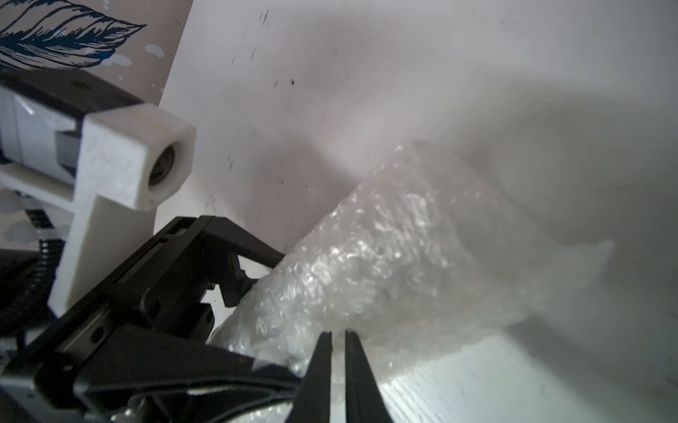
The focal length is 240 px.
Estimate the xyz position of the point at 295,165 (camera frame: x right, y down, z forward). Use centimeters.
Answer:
(-3.4, -3.5, 20.0)

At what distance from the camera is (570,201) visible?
0.102m

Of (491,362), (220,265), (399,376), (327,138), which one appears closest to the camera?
(491,362)

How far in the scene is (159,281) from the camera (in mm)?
117

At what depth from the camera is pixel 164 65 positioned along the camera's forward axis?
1.482 feet

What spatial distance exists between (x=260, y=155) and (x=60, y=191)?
0.506ft

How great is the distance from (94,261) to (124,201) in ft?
0.126

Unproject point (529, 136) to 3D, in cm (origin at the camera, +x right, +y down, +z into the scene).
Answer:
(9.1, -3.2, 11.2)

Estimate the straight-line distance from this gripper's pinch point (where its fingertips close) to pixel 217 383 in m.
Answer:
0.051

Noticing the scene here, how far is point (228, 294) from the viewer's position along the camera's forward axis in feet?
0.569

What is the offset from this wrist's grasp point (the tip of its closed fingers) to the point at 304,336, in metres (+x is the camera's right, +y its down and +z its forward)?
(-0.015, 0.002, 0.011)

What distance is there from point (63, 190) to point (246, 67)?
0.750 ft

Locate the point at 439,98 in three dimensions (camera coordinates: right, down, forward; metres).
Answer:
(0.059, -0.060, 0.138)

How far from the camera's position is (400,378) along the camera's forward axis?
0.444ft

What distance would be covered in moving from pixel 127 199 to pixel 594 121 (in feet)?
0.616

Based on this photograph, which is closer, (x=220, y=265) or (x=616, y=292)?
(x=616, y=292)

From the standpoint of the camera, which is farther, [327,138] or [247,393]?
[327,138]

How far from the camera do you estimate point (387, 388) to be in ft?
0.457

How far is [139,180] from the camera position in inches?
3.29

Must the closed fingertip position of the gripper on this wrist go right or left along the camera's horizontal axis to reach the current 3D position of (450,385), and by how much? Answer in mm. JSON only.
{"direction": "right", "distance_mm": 57}

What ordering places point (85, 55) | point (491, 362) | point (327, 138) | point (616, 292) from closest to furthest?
1. point (616, 292)
2. point (491, 362)
3. point (327, 138)
4. point (85, 55)

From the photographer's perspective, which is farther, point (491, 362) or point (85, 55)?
point (85, 55)

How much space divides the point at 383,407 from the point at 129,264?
0.134 metres

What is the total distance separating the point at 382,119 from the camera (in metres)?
0.157

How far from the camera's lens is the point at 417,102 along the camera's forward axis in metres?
0.145

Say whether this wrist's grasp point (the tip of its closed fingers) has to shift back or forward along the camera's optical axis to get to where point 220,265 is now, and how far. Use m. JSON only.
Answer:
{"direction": "forward", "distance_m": 0.067}

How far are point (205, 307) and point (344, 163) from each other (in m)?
0.132
